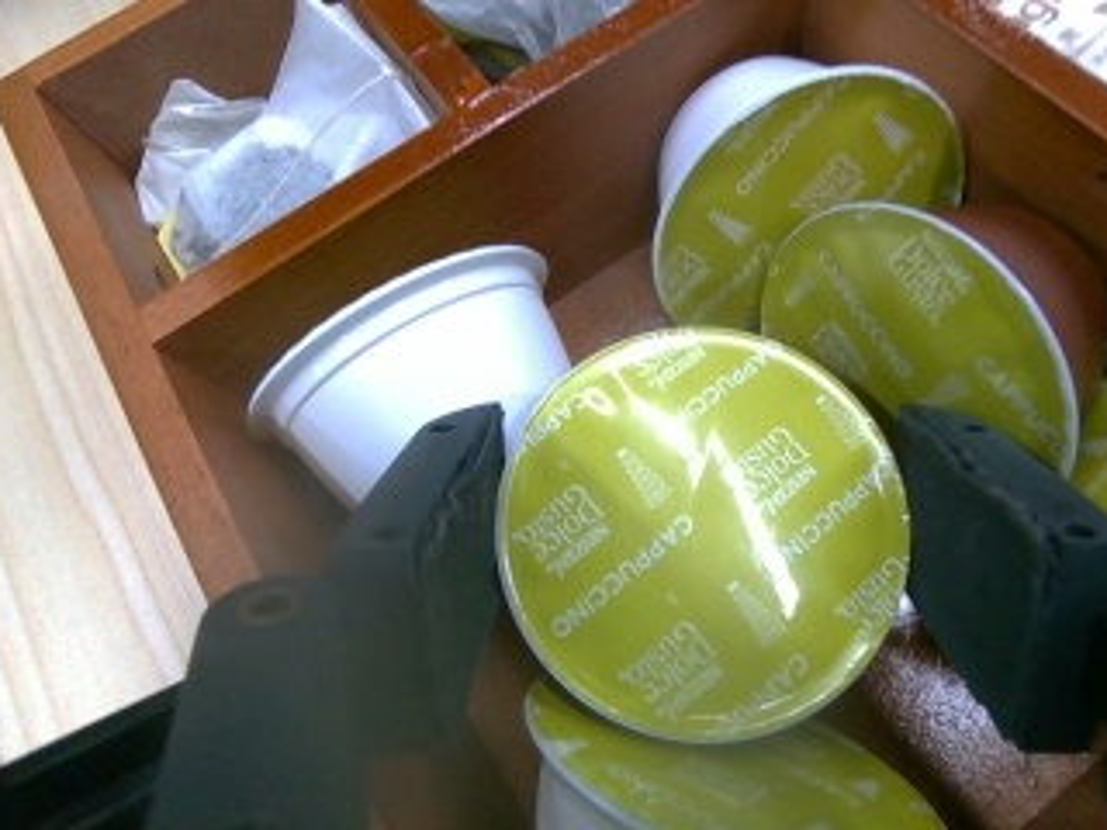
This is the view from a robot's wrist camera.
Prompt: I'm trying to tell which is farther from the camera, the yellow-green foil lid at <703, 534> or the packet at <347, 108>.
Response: The packet is further away.

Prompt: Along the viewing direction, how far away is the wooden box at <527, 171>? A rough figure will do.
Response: I'd estimate 5 inches.

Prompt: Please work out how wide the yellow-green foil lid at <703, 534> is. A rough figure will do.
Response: I'd put it at 2 inches.

